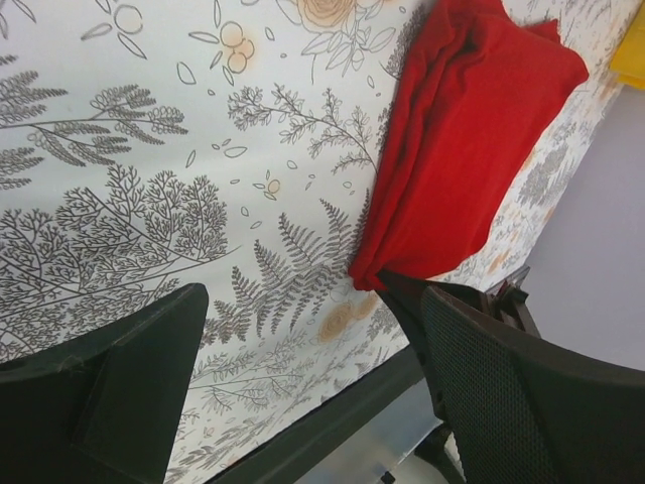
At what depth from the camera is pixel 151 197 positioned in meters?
0.15

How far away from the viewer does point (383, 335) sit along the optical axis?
41.8 cm

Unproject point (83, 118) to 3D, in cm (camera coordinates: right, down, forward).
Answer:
(-7.2, -4.0, 12.2)

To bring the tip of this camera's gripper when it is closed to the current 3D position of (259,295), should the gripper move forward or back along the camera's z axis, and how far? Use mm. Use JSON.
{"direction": "forward", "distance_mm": 83}

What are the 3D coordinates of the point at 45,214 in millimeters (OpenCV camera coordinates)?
(-88, -10, 128)

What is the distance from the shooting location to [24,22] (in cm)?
10.2

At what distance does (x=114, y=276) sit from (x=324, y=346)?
204 mm

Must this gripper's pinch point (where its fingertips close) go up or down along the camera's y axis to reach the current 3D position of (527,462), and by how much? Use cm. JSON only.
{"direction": "down", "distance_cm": 2.4}

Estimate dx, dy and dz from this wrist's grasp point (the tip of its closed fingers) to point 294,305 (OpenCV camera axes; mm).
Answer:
(-12, 22, 114)

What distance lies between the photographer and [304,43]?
166mm

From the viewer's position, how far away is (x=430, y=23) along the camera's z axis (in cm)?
20.4

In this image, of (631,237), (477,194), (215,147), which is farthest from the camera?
(631,237)

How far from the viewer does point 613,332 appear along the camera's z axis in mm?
777

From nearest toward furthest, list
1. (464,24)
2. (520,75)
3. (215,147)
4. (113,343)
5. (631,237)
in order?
(113,343)
(215,147)
(464,24)
(520,75)
(631,237)

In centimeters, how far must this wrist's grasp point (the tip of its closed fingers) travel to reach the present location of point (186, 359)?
4.9

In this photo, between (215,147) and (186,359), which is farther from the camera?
(215,147)

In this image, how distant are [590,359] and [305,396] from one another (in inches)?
11.91

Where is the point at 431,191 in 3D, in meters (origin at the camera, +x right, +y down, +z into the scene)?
(0.079, -0.037, 0.266)

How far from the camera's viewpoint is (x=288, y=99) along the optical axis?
175mm

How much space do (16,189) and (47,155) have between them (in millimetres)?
14

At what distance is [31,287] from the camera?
13.7cm

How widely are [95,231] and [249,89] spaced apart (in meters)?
0.08

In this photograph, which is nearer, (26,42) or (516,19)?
(26,42)

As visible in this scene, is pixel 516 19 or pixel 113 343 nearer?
pixel 113 343

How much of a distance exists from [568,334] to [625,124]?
43.0 cm

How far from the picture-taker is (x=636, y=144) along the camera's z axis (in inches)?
26.63

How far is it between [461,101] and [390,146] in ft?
0.15
